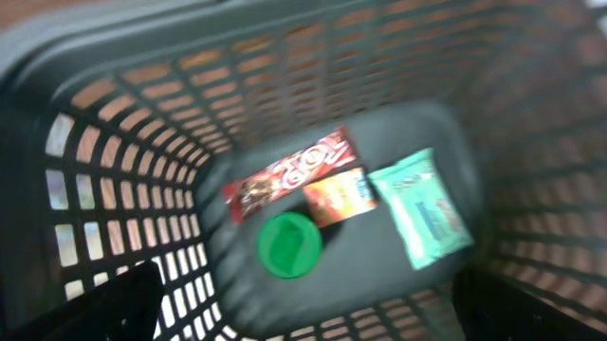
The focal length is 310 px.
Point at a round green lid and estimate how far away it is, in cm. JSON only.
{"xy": [288, 243], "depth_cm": 30.4}
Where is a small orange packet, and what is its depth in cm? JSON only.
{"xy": [339, 197], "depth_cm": 36.6}
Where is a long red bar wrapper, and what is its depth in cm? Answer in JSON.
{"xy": [288, 174], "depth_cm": 38.1}
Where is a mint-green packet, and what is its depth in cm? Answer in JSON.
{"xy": [423, 208], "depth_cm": 36.8}
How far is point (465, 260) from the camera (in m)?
0.375
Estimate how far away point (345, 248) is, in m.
0.383
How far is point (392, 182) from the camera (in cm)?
37.7
